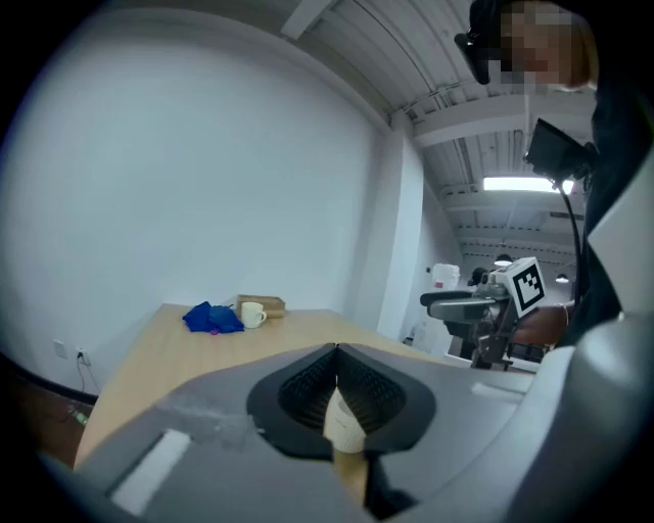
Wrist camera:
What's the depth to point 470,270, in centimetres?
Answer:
304.0 centimetres
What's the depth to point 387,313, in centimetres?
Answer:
107.1 centimetres
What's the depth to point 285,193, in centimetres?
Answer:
77.9 centimetres
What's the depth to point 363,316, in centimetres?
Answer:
110.8 centimetres
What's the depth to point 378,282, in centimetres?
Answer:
106.7 centimetres
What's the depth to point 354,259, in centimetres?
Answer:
112.4 centimetres
